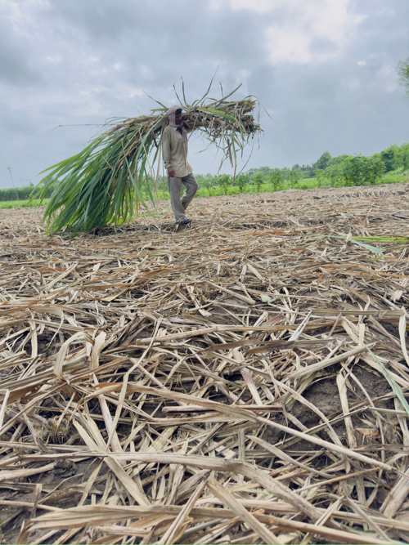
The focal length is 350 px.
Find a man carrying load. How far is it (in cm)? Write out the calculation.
Location: (177, 165)
Edges: (172, 106), (183, 225)
Apparent size = sqrt((183 - 172)^2 + (225 - 106)^2) = 120 px
Actual size: about 168.9 cm
Distance from the camera = focal length * actual size / apparent size = 350 * 168.9 / 120 = 492.6 cm
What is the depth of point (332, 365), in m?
1.917
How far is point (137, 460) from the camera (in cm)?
160.3
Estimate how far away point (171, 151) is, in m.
4.906
